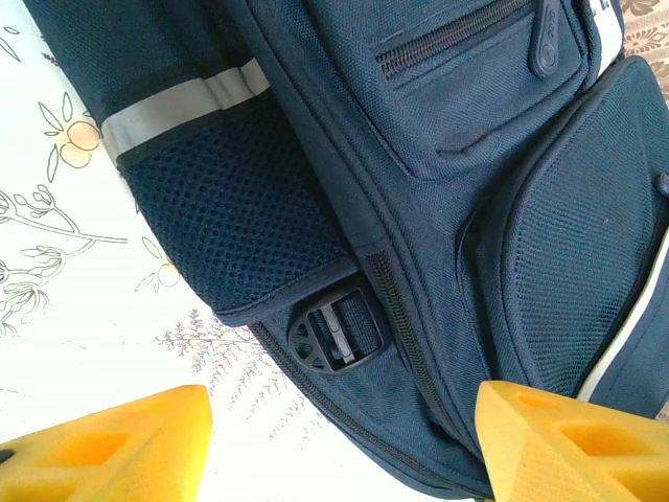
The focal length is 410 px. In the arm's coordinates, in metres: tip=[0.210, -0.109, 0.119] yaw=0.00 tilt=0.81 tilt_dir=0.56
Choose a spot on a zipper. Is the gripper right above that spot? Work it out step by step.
Zipper: pixel (444, 37)
Spot straight below the gripper: (175, 322)
Gap right in the image: about 0.058 m
Gap up in the image: about 0.103 m
Image right, in the arm's axes = (cos(yaw), sin(yaw)) = (cos(0.00), sin(0.00)) = (1.000, 0.000)
Image up, in the arm's axes = (-sin(yaw), cos(yaw)) = (0.000, 1.000)
Move = gap right * image right + gap up * image up = 0.058 * (1.000, 0.000) + 0.103 * (0.000, 1.000) = (0.058, 0.103) m
Goal = tip + move = (0.210, -0.109) + (0.058, 0.103) = (0.268, -0.006) m
Distance to move = sqrt(0.058^2 + 0.103^2) = 0.118 m
Lined up (within 0.02 m)? 0.118 >= 0.02, so no
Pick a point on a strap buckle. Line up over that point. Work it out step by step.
Strap buckle: pixel (330, 339)
Spot straight below the gripper: (175, 322)
Gap right in the image: about 0.041 m
Gap up in the image: about -0.004 m
Image right, in the arm's axes = (cos(yaw), sin(yaw)) = (cos(0.00), sin(0.00)) = (1.000, 0.000)
Image up, in the arm's axes = (-sin(yaw), cos(yaw)) = (0.000, 1.000)
Move = gap right * image right + gap up * image up = 0.041 * (1.000, 0.000) + (-0.004) * (0.000, 1.000) = (0.041, -0.004) m
Goal = tip + move = (0.210, -0.109) + (0.041, -0.004) = (0.251, -0.113) m
Distance to move = sqrt(0.041^2 + (-0.004)^2) = 0.041 m
Lined up before moving (within 0.02 m)? 0.041 >= 0.02, so no
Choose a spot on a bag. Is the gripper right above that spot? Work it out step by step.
Bag: pixel (431, 219)
Spot straight below the gripper: (175, 322)
Gap right in the image: about 0.060 m
Gap up in the image: about 0.042 m
Image right, in the arm's axes = (cos(yaw), sin(yaw)) = (cos(0.00), sin(0.00)) = (1.000, 0.000)
Image up, in the arm's axes = (-sin(yaw), cos(yaw)) = (0.000, 1.000)
Move = gap right * image right + gap up * image up = 0.060 * (1.000, 0.000) + 0.042 * (0.000, 1.000) = (0.060, 0.042) m
Goal = tip + move = (0.210, -0.109) + (0.060, 0.042) = (0.270, -0.067) m
Distance to move = sqrt(0.060^2 + 0.042^2) = 0.073 m
Lined up (within 0.02 m)? 0.073 >= 0.02, so no
